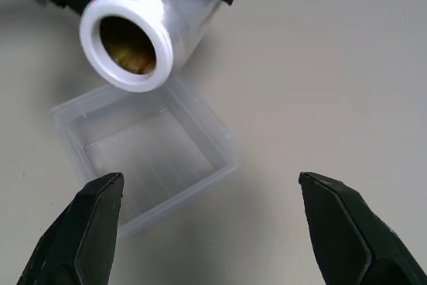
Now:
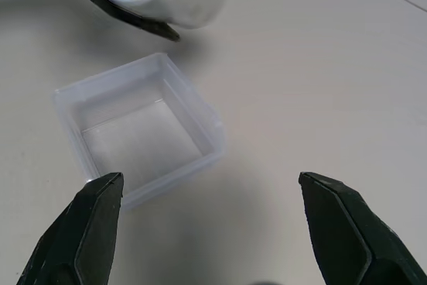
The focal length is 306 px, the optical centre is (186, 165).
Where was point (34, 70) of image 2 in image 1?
[32, 84]
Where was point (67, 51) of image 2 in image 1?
[65, 62]
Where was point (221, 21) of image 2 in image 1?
[224, 23]
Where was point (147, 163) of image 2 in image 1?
[155, 179]
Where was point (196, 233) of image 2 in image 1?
[212, 254]
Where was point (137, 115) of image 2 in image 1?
[141, 127]
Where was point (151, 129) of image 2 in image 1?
[157, 142]
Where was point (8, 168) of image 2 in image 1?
[9, 191]
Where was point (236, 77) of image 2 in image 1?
[243, 81]
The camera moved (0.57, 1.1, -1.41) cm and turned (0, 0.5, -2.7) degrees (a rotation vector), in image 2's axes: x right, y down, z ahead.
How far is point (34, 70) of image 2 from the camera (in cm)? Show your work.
Same point in image 1: (32, 84)
Lens distortion: small
Without the rotation = (32, 84) rotated by (0, -0.5, 2.7) degrees = (33, 76)
Shift in y = 76 - 70 = 6 px, too small to triangulate
Depth: about 31.5 cm
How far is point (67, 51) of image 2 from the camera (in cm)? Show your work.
Same point in image 1: (65, 62)
Lens distortion: small
Without the rotation = (65, 62) rotated by (0, -0.5, 2.7) degrees = (67, 56)
Shift in y = 56 - 51 = 5 px, too small to triangulate
Depth: about 33.2 cm
